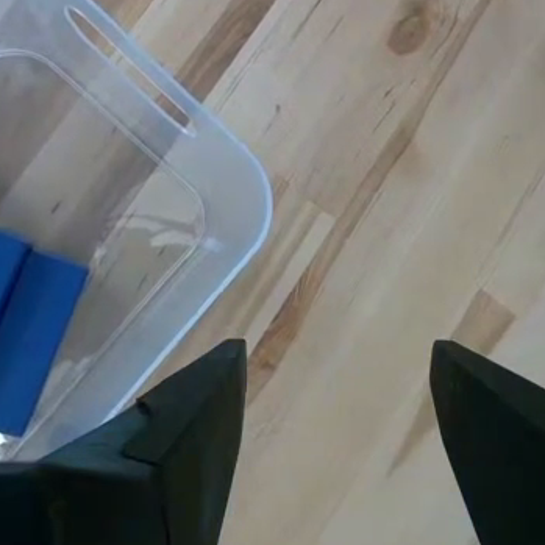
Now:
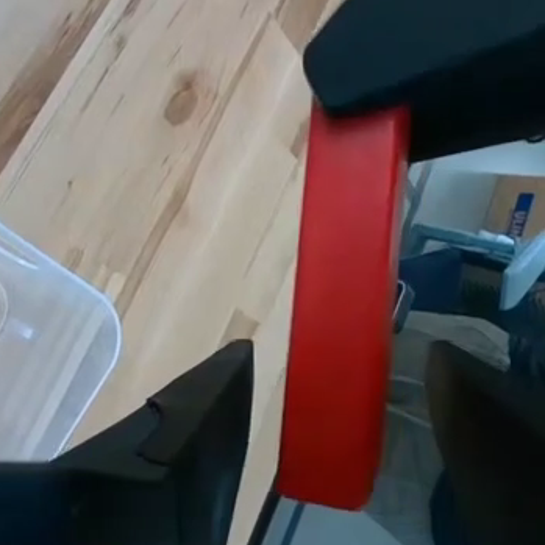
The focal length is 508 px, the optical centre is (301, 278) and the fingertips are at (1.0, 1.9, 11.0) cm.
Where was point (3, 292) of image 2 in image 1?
[202, 211]
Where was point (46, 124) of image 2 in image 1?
[257, 46]
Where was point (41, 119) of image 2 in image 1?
[253, 41]
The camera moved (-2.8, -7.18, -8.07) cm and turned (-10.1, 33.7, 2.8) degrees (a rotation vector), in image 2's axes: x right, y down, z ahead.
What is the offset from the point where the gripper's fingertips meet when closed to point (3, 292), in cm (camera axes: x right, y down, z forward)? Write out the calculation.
Match in image 1: (202, 211)
Lens distortion: small
Without the rotation = (202, 211) rotated by (10.1, -33.7, -2.8) degrees = (-229, 84)
Shift in x = -229 - 3 = -232 px
Pixels from centre = -229 - 301 = -530 px
Depth = (focal length * move right - pixels from centre * move ahead) / shift = (508 * (-2.8) - (-530) * (-8.07)) / (-232) = (-1422.4 - 4277.1) / (-232) = -5699.5 / (-232) = 24.6 cm
Right of the camera ≈ -14.6 cm
Down from the camera ≈ 0.7 cm
Offset = (right, down, depth) - fingertips = (-14.6, 0.7, 24.6) - (1.0, 1.9, 11.0) = (-15.6, -1.2, 13.6) cm
Between the fingers? no
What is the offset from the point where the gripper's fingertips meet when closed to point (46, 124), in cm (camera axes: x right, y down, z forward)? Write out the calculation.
Match in image 1: (257, 46)
Lens distortion: small
Without the rotation = (257, 46) rotated by (10.1, -33.7, -2.8) degrees = (-161, -159)
Shift in y = -159 - 124 = -283 px
Pixels from centre = -159 - 278 = -437 px
Depth = (focal length * move down - pixels from centre * move ahead) / shift = (508 * (-7.18) - (-437) * (-8.07)) / (-283) = (-3647.44 - 3526.59) / (-283) = -7174.03 / (-283) = 25.3 cm
Right of the camera ≈ -12.8 cm
Down from the camera ≈ -7.8 cm
Offset = (right, down, depth) - fingertips = (-12.8, -7.8, 25.3) - (1.0, 1.9, 11.0) = (-13.8, -9.7, 14.3) cm
Between the fingers? no
